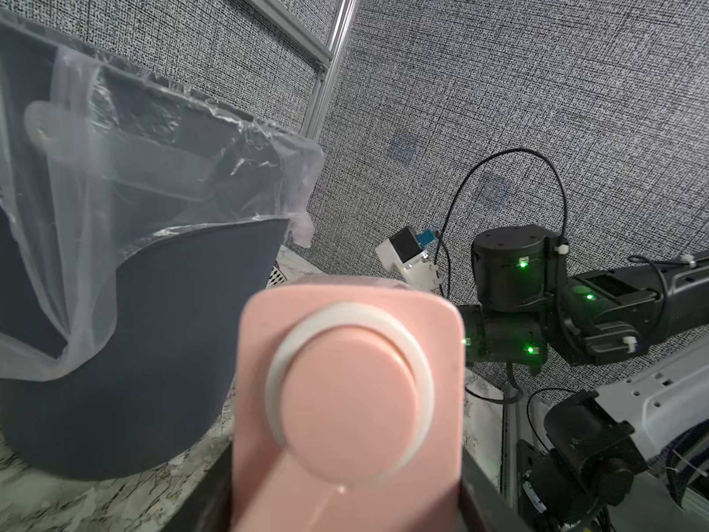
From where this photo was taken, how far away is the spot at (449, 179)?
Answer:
0.683 metres
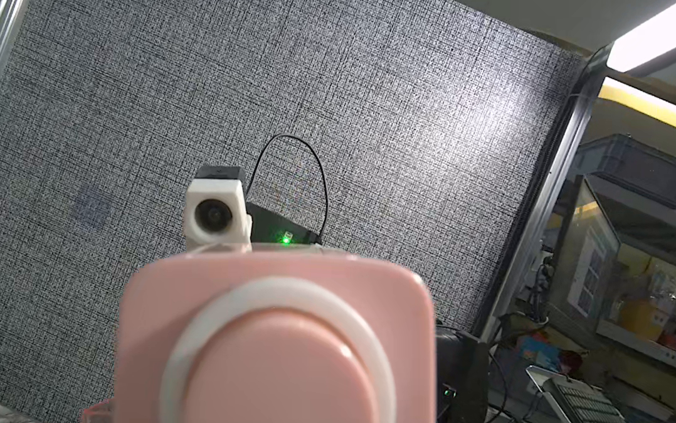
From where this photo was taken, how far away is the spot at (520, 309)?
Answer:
0.762 metres
